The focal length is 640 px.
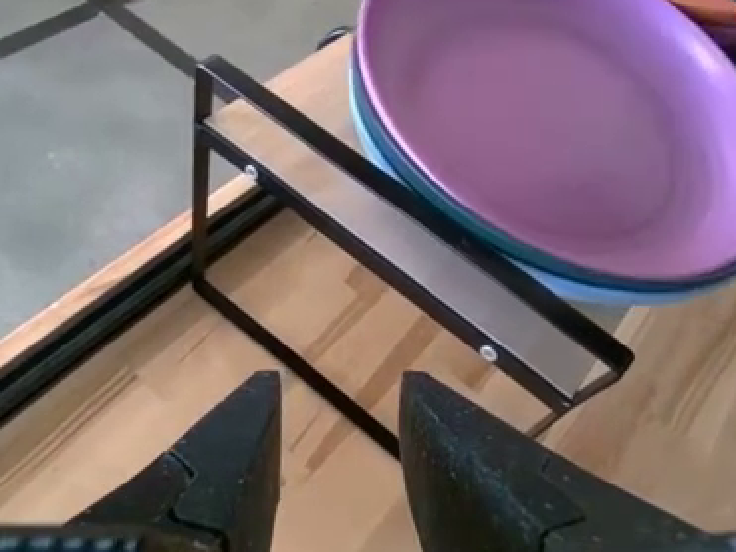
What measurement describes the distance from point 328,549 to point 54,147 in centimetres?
150.9

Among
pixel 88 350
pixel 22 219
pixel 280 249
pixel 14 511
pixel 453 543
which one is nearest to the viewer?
pixel 453 543

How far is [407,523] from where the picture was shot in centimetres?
35.7

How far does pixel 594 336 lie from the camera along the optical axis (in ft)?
0.753

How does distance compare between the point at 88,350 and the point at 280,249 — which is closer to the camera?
the point at 88,350

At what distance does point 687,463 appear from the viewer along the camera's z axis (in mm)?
430

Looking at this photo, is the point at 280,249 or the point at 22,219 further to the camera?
the point at 22,219

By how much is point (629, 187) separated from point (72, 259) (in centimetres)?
132.0

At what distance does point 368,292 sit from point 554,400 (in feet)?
0.672

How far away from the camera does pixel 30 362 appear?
33.4cm

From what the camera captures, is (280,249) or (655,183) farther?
(280,249)

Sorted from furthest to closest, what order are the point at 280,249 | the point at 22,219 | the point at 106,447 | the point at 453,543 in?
the point at 22,219, the point at 280,249, the point at 106,447, the point at 453,543

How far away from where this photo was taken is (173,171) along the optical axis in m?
1.598

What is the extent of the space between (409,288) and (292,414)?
0.145 meters

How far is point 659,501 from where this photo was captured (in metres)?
0.408

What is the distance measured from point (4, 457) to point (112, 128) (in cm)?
148.9

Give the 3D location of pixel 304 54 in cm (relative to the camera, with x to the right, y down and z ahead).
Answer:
(-20.6, -70.0, 203.6)

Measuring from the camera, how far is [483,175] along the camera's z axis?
277mm

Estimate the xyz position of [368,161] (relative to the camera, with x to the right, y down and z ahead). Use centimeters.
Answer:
(-0.1, -4.4, 25.1)

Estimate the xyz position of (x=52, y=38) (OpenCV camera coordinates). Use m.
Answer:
(-0.923, -0.697, 1.790)

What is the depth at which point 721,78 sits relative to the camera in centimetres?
31.7

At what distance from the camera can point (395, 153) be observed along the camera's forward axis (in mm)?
248

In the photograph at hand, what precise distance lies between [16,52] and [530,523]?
204.6 cm
